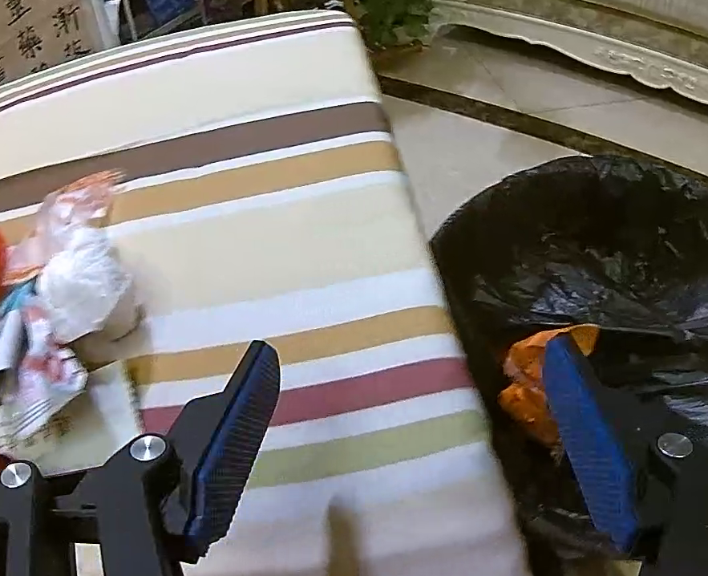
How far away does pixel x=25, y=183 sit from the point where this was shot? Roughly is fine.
about 25 centimetres
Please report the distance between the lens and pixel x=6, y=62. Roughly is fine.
about 77 centimetres
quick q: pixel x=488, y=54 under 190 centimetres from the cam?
yes
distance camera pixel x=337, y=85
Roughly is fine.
about 28 centimetres
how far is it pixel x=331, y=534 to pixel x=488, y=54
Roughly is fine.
about 169 centimetres
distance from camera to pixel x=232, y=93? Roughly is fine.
about 28 centimetres
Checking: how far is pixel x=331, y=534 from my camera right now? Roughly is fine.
about 13 centimetres
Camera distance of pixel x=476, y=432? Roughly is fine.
about 14 centimetres
